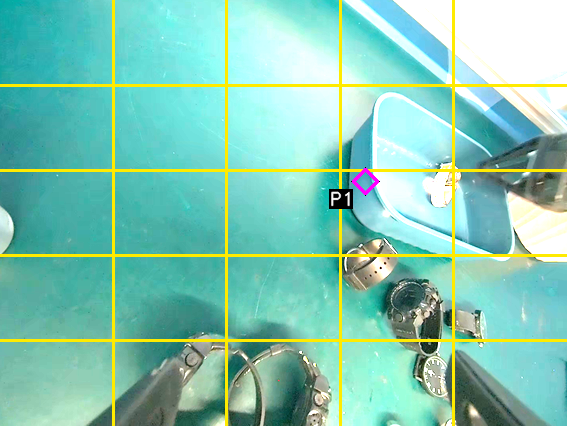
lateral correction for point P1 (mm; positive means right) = 53
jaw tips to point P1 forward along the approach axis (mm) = 193
